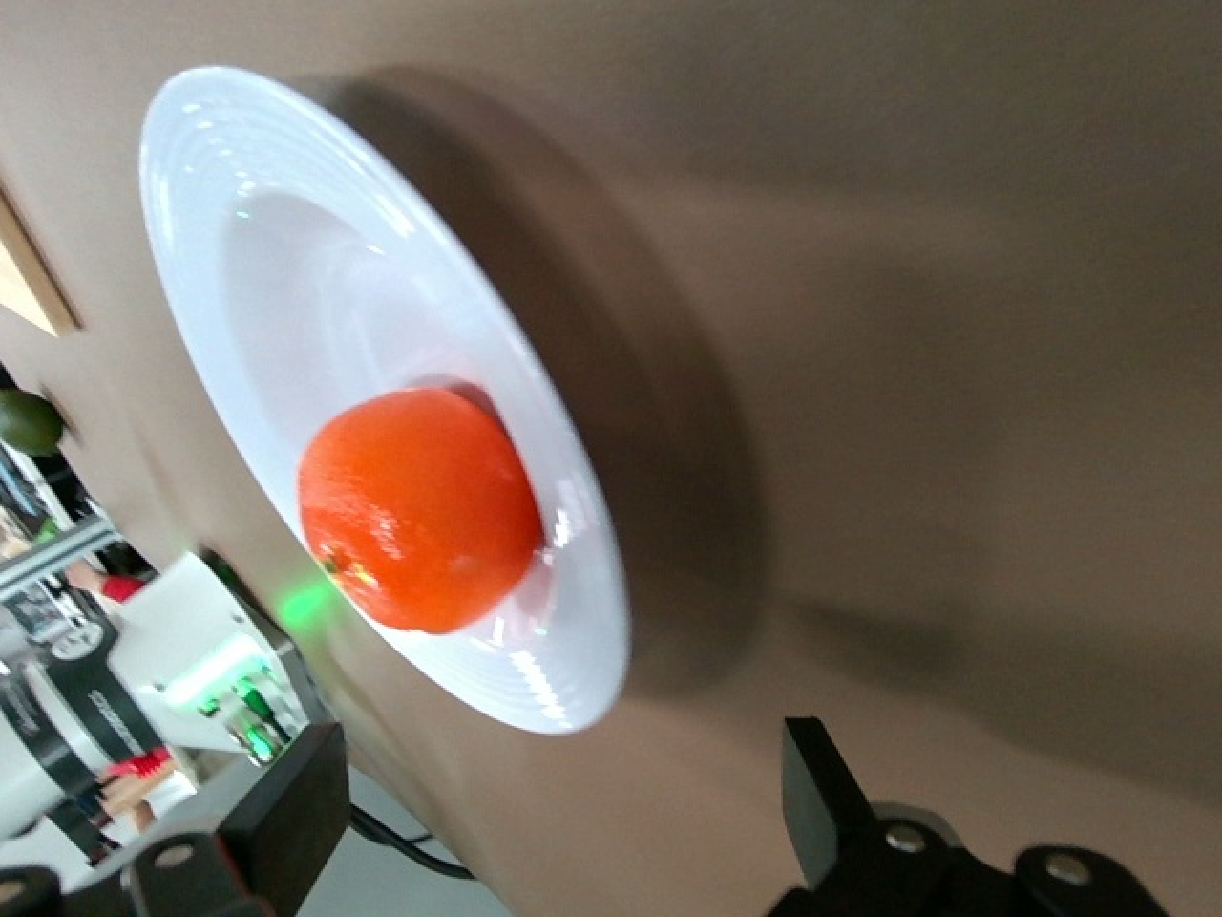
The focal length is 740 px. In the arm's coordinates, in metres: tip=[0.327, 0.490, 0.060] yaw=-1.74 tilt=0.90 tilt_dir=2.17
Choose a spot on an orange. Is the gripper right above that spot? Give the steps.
Orange: at (413, 488)
Spot straight below the gripper: (724, 574)
Gap right in the image: about -0.071 m
Gap up in the image: about 0.021 m
Image right, in the arm's axes = (cos(yaw), sin(yaw)) = (cos(-1.74), sin(-1.74)) = (-0.168, -0.986)
Image up, in the arm's axes = (-sin(yaw), cos(yaw)) = (0.986, -0.168)
Move = gap right * image right + gap up * image up = -0.071 * (-0.168, -0.986) + 0.021 * (0.986, -0.168) = (0.033, 0.066) m
Goal = tip + move = (0.327, 0.490) + (0.033, 0.066) = (0.360, 0.556) m
Distance to move = sqrt(0.033^2 + 0.066^2) = 0.074 m
Lined up (within 0.02 m)? 0.074 >= 0.02, so no
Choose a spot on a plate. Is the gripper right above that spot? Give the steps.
Plate: at (325, 291)
Spot straight below the gripper: (724, 574)
Gap right in the image: about -0.153 m
Gap up in the image: about 0.040 m
Image right, in the arm's axes = (cos(yaw), sin(yaw)) = (cos(-1.74), sin(-1.74)) = (-0.168, -0.986)
Image up, in the arm's axes = (-sin(yaw), cos(yaw)) = (0.986, -0.168)
Move = gap right * image right + gap up * image up = -0.153 * (-0.168, -0.986) + 0.040 * (0.986, -0.168) = (0.065, 0.144) m
Goal = tip + move = (0.327, 0.490) + (0.065, 0.144) = (0.392, 0.634) m
Distance to move = sqrt(0.065^2 + 0.144^2) = 0.158 m
Lined up (within 0.02 m)? 0.158 >= 0.02, so no
